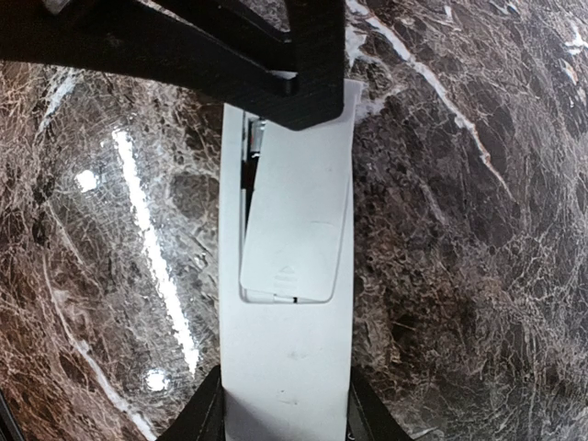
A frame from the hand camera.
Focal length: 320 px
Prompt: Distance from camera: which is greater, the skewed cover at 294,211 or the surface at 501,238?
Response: the surface at 501,238

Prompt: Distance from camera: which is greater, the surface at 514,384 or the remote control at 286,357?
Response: the surface at 514,384

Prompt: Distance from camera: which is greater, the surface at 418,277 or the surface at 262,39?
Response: the surface at 418,277

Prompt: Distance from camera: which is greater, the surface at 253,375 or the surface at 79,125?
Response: the surface at 79,125

